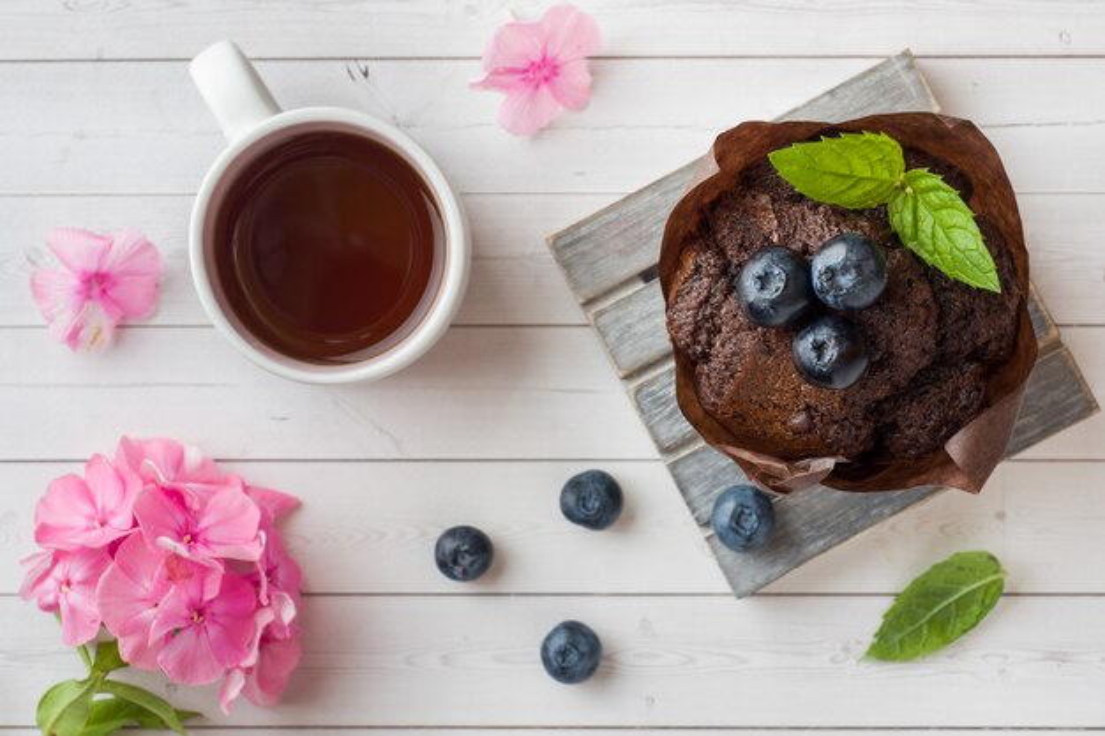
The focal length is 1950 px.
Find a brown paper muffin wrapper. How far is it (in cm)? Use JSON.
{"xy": [1001, 378], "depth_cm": 48.4}
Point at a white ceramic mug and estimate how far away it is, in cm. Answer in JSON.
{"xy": [267, 126], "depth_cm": 49.0}
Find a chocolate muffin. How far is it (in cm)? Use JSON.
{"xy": [899, 329], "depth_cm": 46.2}
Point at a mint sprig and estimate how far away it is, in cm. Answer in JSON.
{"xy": [902, 195], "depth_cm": 45.8}
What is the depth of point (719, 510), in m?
0.522
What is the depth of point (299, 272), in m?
0.521
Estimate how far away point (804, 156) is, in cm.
45.2
